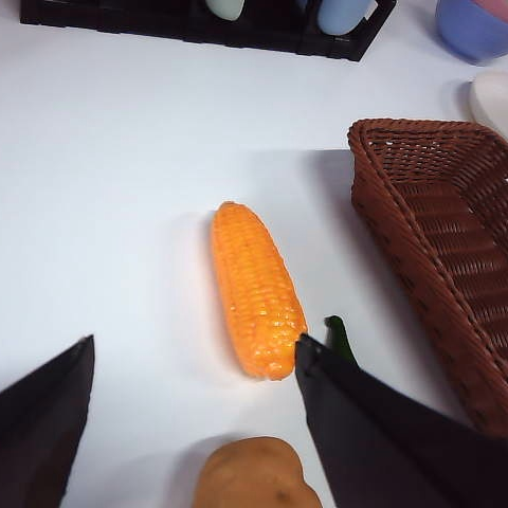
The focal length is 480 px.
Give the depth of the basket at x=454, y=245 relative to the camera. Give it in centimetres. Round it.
The depth is 43 centimetres.
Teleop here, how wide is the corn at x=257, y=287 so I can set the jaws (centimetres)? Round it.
5 centimetres
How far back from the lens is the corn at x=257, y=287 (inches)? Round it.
12 inches, roughly.
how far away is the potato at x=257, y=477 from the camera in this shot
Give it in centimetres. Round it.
It's roughly 23 centimetres from the lens.
